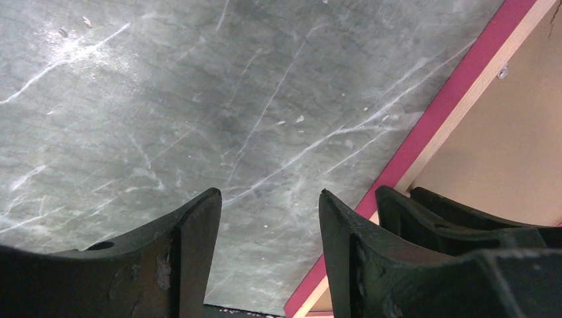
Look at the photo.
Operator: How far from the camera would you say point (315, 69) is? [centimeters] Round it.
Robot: It's roughly 18 cm from the lens.
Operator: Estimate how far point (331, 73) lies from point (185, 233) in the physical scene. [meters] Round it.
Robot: 0.13 m or so.
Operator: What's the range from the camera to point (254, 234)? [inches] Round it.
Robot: Roughly 10 in from the viewpoint.
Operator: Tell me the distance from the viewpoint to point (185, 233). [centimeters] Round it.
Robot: Maybe 9 cm.
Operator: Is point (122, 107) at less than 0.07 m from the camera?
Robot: No.
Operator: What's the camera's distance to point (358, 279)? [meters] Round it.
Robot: Maybe 0.07 m.
